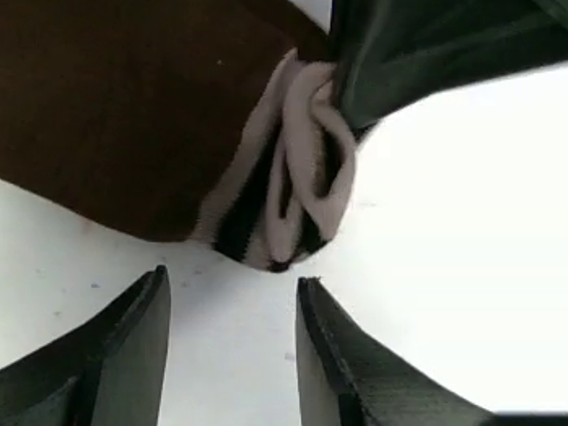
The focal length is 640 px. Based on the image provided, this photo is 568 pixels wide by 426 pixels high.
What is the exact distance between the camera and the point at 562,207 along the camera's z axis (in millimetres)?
271

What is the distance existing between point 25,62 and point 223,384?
11.6 centimetres

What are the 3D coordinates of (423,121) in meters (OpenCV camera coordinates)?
(0.051, -0.034, 0.236)

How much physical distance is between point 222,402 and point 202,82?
0.336 ft

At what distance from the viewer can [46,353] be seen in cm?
9.3

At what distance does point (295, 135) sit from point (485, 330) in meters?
0.12

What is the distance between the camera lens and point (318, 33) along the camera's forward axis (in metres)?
0.21

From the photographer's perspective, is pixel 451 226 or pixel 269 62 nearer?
pixel 269 62

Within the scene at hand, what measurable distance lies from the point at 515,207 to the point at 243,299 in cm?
12.1

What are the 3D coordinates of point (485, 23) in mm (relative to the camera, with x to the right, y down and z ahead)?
(49, -46, 155)

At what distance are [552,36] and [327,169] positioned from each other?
2.77 inches

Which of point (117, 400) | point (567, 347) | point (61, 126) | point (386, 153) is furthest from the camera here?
point (567, 347)

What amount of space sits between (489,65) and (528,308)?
0.13 m

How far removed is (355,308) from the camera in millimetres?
228

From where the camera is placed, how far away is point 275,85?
19.6 cm

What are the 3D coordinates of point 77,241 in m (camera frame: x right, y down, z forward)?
(-0.060, 0.008, 0.183)

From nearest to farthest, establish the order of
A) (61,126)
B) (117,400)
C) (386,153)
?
(117,400) < (61,126) < (386,153)

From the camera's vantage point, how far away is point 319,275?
22.1cm

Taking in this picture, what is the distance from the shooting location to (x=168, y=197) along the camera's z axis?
18.6cm

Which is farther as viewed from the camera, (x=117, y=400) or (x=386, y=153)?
(x=386, y=153)

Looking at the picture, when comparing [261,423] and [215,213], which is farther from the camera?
[261,423]

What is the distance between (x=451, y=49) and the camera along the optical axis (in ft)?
0.54

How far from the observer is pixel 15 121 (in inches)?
6.69
